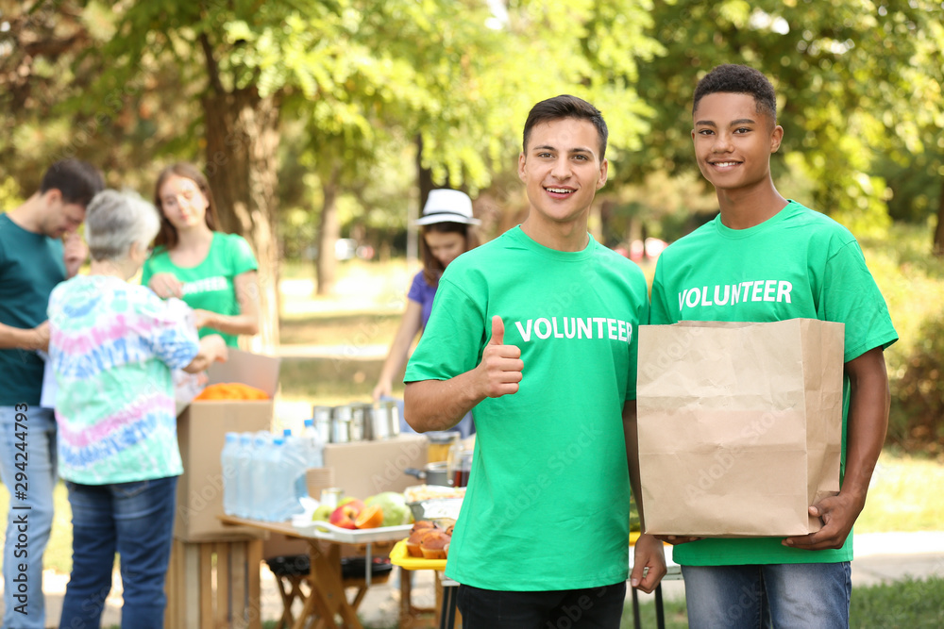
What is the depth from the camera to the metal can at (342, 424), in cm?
435.5
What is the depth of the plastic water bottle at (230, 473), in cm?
433.2
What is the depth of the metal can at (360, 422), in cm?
441.0
